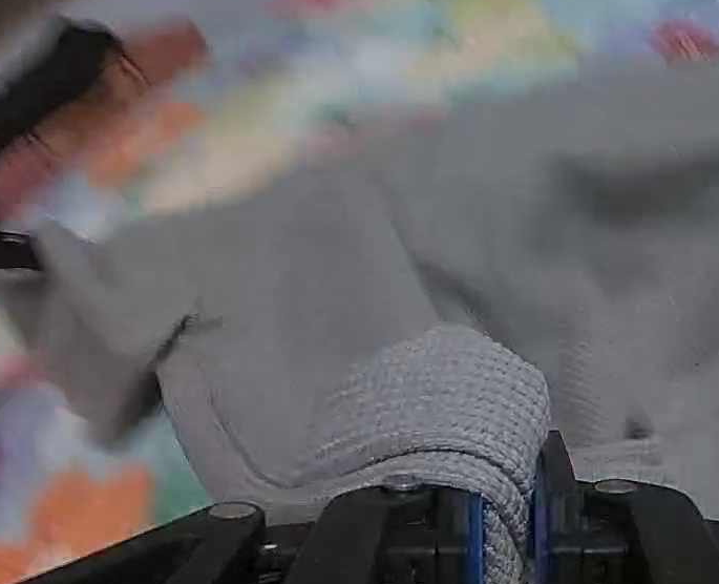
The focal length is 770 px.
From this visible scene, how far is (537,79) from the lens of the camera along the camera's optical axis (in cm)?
52.7

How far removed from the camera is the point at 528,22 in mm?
626

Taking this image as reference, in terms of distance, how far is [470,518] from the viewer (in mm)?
101

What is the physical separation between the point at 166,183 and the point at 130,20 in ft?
2.353

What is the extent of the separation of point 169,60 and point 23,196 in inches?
11.42

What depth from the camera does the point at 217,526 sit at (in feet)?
0.295

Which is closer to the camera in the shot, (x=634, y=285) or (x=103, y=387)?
(x=634, y=285)

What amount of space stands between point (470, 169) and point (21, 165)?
0.784m

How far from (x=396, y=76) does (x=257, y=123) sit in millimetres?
152

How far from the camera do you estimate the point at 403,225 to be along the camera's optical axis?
0.376m

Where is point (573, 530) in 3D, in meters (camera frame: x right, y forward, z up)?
(0.026, 0.092, -0.030)

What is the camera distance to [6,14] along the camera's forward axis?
1161mm

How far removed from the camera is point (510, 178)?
1.148 ft

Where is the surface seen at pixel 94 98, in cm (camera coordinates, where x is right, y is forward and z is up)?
(-37.5, 102.2, 26.2)

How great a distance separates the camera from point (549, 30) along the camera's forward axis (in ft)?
1.929

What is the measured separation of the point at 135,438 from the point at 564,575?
1.234ft

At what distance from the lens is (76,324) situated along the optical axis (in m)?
0.412

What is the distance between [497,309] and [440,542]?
0.239 m

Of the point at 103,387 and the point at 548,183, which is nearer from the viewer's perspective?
the point at 548,183

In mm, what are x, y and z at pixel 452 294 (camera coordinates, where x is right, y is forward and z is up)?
(41, 344, -1)
